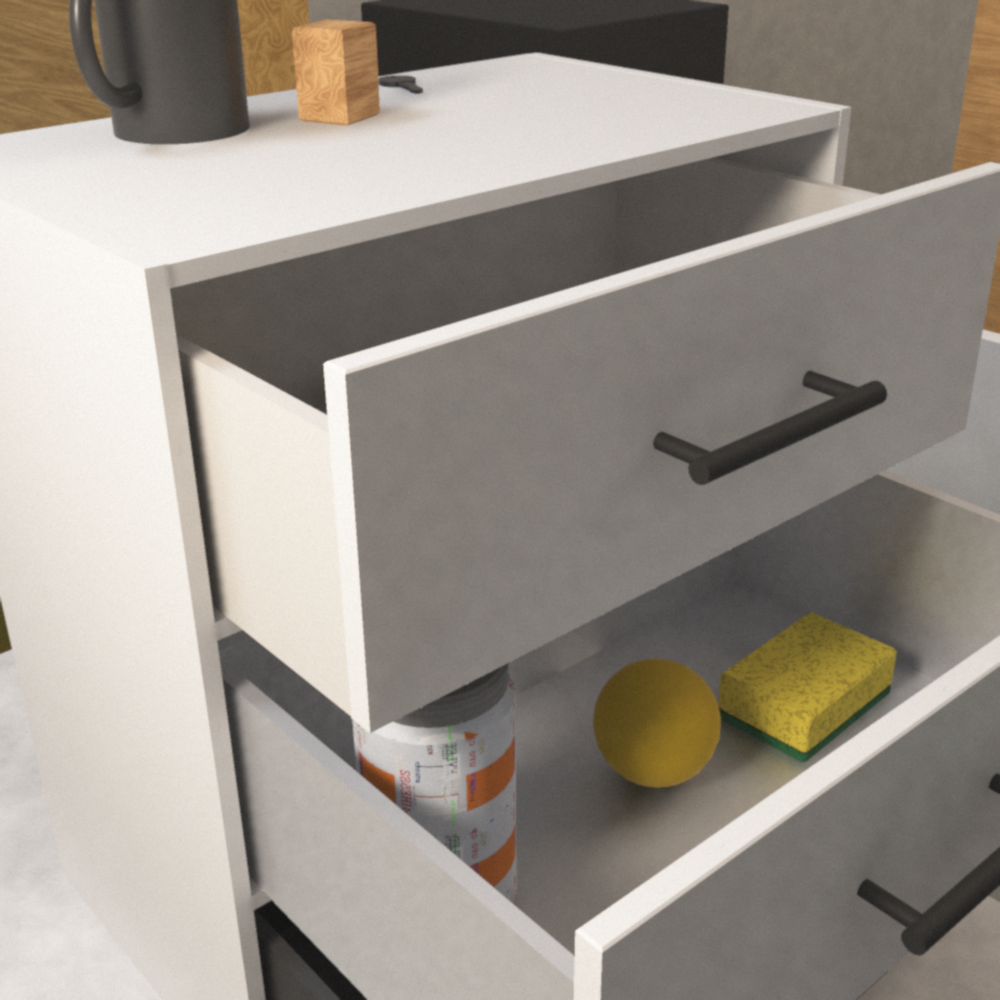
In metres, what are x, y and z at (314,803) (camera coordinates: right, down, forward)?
(-0.078, 0.128, 0.545)

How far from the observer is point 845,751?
19.19 inches

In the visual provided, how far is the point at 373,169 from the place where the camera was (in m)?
0.602

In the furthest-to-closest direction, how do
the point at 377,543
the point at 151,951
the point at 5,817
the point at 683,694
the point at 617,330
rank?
the point at 5,817 > the point at 151,951 > the point at 683,694 > the point at 617,330 > the point at 377,543

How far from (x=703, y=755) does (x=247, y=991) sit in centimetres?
25.7

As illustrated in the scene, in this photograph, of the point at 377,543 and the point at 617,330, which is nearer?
the point at 377,543

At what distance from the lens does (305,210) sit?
54.0 cm

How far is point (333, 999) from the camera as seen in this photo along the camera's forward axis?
2.021 ft

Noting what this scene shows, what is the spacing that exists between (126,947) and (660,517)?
47.4 centimetres

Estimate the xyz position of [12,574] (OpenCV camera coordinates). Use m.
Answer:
(-0.276, 0.042, 0.731)

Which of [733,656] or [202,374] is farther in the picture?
[733,656]

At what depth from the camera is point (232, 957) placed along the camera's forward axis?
0.645 meters

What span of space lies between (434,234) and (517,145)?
0.402ft

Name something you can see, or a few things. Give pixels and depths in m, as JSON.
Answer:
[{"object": "ball", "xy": [656, 722], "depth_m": 0.648}, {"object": "block", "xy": [336, 71], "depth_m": 0.675}]

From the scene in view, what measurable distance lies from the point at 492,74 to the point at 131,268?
16.14 inches

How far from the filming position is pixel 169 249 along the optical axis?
0.493 metres

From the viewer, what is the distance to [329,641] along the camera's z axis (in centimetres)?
48.5

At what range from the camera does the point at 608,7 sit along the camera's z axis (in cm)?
311.6
